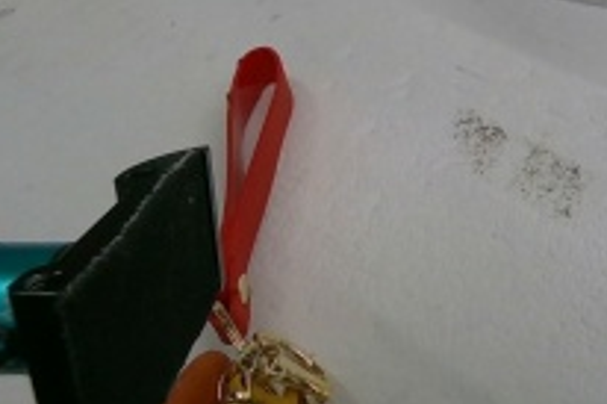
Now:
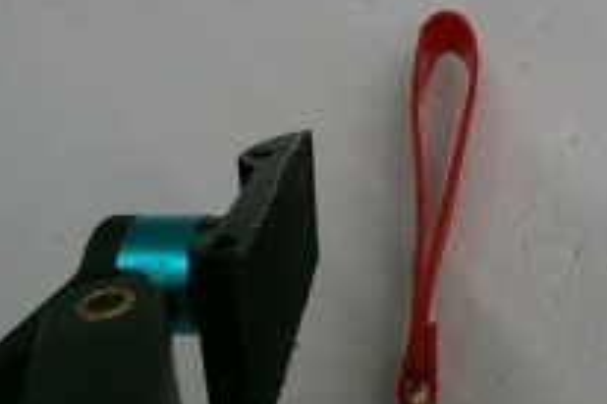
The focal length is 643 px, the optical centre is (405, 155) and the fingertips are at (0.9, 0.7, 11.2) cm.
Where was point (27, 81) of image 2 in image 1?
out of view
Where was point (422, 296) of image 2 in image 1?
[238, 252]
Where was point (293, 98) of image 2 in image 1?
[145, 136]
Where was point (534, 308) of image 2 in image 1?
[340, 254]
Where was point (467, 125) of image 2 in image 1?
[280, 130]
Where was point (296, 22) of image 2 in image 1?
[149, 82]
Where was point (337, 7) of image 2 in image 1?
[183, 66]
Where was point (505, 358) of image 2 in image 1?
[315, 294]
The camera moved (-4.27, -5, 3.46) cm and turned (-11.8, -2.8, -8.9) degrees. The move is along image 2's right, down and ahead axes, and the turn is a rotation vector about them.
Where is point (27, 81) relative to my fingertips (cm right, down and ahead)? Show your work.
In image 1: out of view, so can't triangulate
Estimated depth ≈ 19.3 cm
Right of the camera = (x − centre x) × depth / focal length = (27 − 405) × 19.3 / 643 = -11.3 cm
Down from the camera = (y − centre y) × depth / focal length = (81 − 155) × 19.3 / 643 = -2.2 cm
From the fingertips = (right, down, depth) − fingertips = (-11.3, -2.2, 19.3) − (0.9, 0.7, 11.2) = (-12.2, -2.9, 8.1) cm
Between the fingers? no
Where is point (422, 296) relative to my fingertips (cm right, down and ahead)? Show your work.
In image 1: (238, 252)
Lens distortion: small
Without the rotation = (238, 252) rotated by (11.8, 2.8, 8.9) degrees = (269, 95)
Parallax in y = 95 − 296 = -201 px
Pixels from centre = 95 − 155 = -60 px
Depth = (focal length × move down − pixels from centre × move ahead) / parallax = (643 × (-5) − (-60) × 3.46) / (-201) = (-3215 − (-207.6)) / (-201) = -3007.4 / (-201) = 15.0 cm
Right of the camera = (x − centre x) × depth / focal length = (422 − 405) × 15.0 / 643 = 0.4 cm
Down from the camera = (y − centre y) × depth / focal length = (296 − 155) × 15.0 / 643 = 3.3 cm
From the fingertips = (right, down, depth) − fingertips = (0.4, 3.3, 15.0) − (0.9, 0.7, 11.2) = (-0.5, 2.6, 3.8) cm
Between the fingers? no
